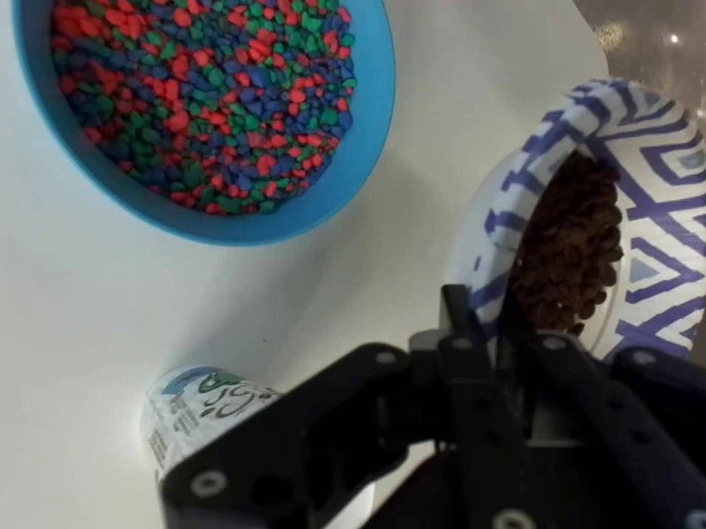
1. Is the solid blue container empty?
No, it has many small red, green and blue pieces in it.
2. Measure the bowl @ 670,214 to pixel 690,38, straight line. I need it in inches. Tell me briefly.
Roughly 106.6 in in a straight line.
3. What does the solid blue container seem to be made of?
It seems to be made of plastic.
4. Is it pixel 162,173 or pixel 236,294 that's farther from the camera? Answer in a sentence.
Pixel 236,294 is farther.
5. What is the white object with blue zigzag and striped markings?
A patterned bowl.
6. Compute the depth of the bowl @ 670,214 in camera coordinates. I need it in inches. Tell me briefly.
Somewhere near 8.0 in.
